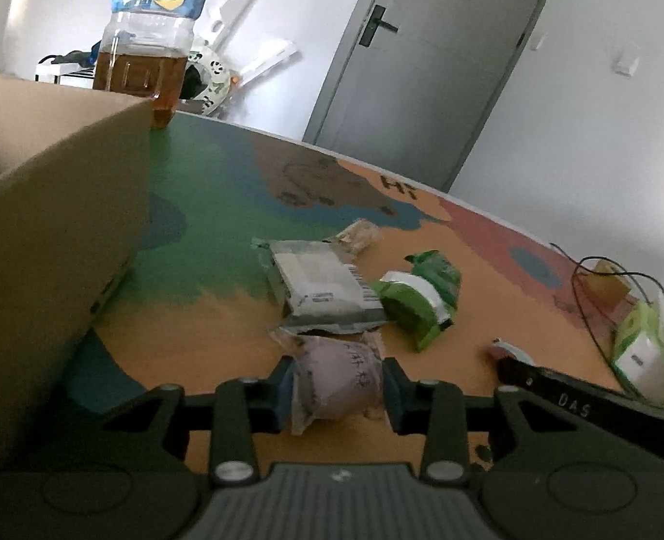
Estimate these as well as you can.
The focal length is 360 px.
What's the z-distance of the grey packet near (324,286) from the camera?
Approximately 8.0 inches
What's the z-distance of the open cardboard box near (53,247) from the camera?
Approximately 3.7 inches
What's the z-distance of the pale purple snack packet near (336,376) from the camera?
Approximately 5.4 inches
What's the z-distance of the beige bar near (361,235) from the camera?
Approximately 11.2 inches
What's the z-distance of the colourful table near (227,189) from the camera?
Approximately 11.8 inches
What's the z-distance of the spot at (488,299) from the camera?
Approximately 12.3 inches
